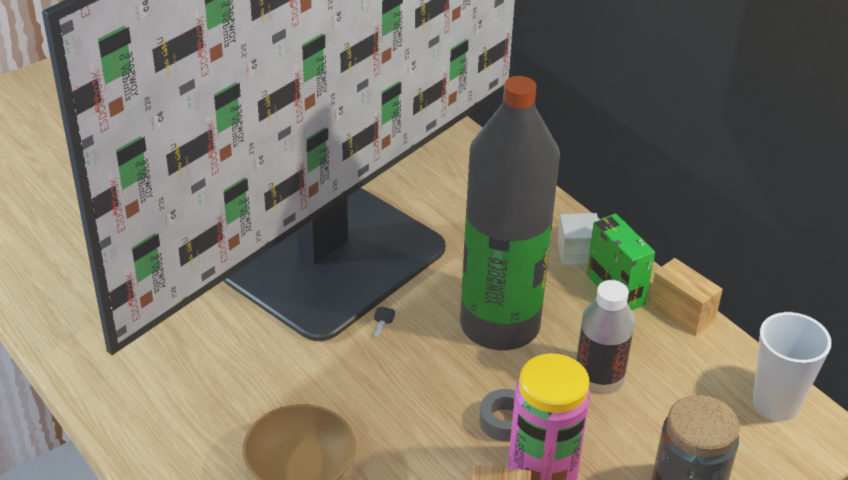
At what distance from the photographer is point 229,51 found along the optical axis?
122.3cm

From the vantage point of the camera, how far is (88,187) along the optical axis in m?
1.164

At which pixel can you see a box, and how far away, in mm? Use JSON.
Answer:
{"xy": [620, 258], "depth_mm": 1444}

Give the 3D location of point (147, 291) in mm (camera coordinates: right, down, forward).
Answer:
(-265, 49, 1290)

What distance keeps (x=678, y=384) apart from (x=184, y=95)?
58.8 centimetres

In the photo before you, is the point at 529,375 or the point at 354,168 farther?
the point at 354,168

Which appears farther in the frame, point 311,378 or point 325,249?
point 325,249

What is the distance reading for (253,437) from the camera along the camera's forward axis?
1.307 m

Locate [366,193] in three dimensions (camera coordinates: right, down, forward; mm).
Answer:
(-69, -55, 1608)

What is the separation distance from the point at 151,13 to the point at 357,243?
481 mm

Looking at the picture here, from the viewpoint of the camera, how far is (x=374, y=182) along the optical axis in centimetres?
163.9

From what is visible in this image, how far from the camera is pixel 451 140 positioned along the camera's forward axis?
1706mm

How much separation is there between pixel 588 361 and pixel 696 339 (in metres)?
0.154

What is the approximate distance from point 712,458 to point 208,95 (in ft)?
1.847

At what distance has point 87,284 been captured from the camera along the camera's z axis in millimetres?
1494

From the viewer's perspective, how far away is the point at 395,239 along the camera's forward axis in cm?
154.7

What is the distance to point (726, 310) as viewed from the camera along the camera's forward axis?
6.469 ft

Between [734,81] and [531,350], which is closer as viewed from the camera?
[531,350]
